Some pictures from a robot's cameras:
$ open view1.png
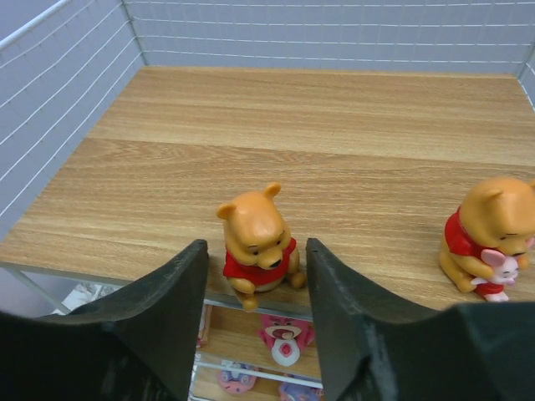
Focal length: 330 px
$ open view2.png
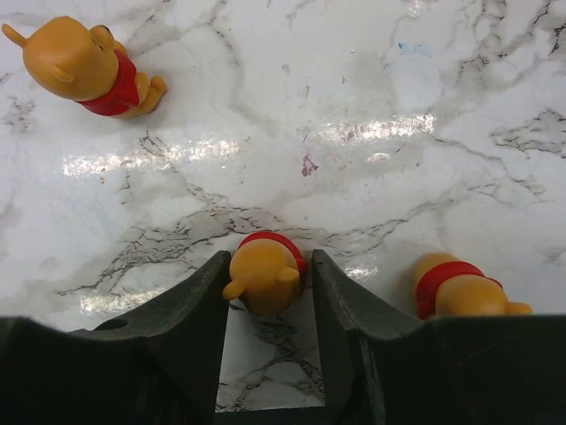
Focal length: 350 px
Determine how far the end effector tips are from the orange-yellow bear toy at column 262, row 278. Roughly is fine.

41 mm

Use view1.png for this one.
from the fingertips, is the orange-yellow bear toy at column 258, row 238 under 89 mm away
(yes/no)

yes

